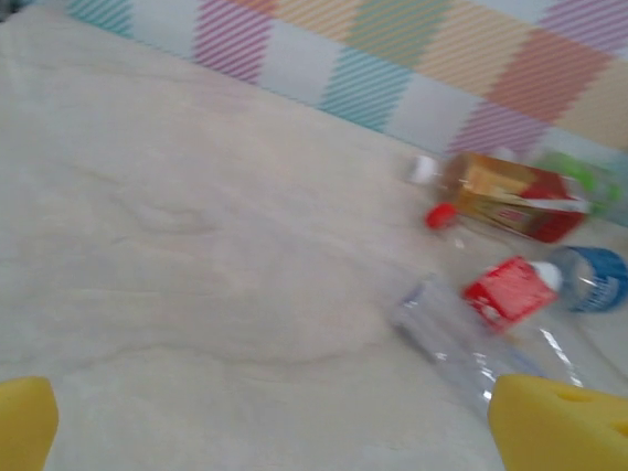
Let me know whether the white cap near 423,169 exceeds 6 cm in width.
no
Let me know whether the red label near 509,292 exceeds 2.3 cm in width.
yes
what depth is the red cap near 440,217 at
Somewhere near 41.6 cm.
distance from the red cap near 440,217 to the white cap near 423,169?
6.2 cm or so.
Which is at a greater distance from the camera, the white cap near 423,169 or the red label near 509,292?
I think the white cap.
